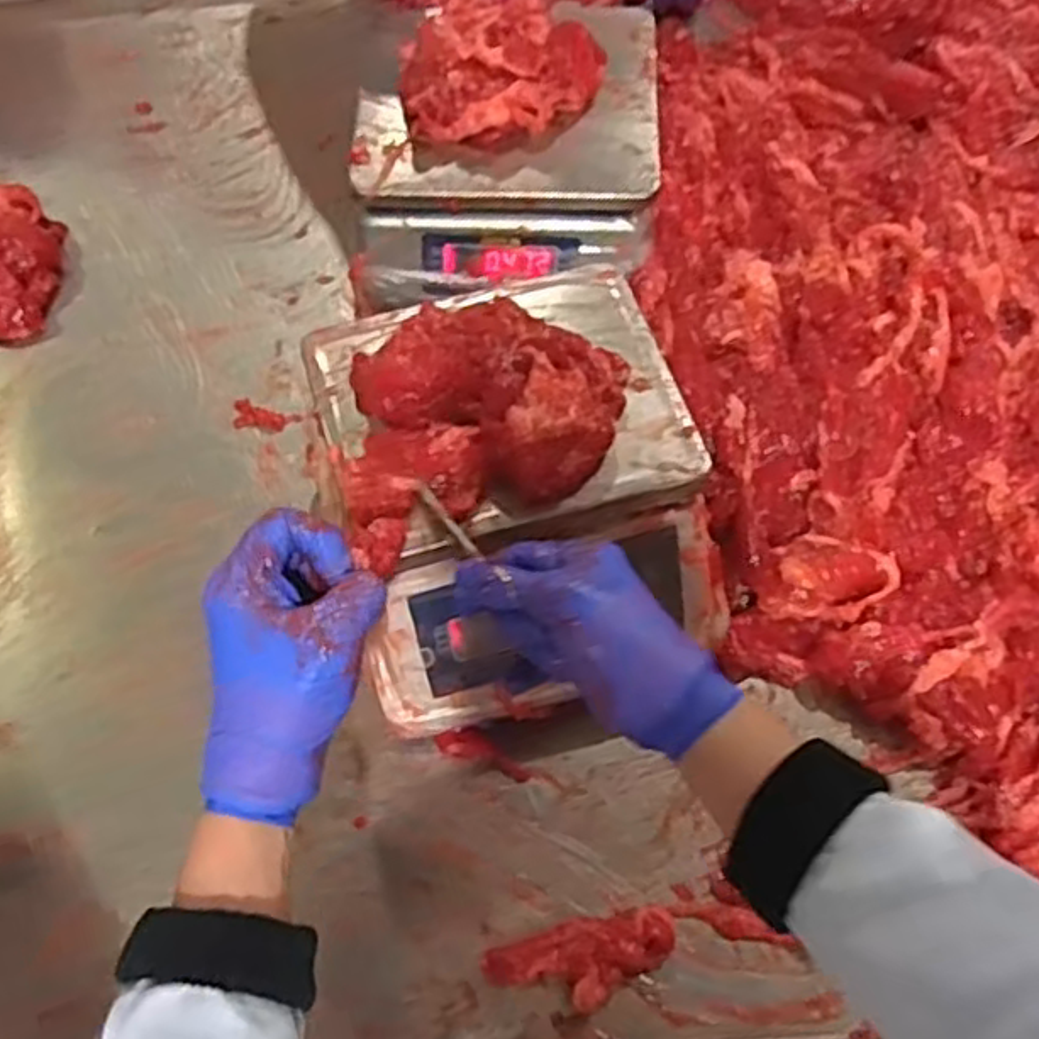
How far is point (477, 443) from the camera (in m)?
0.53
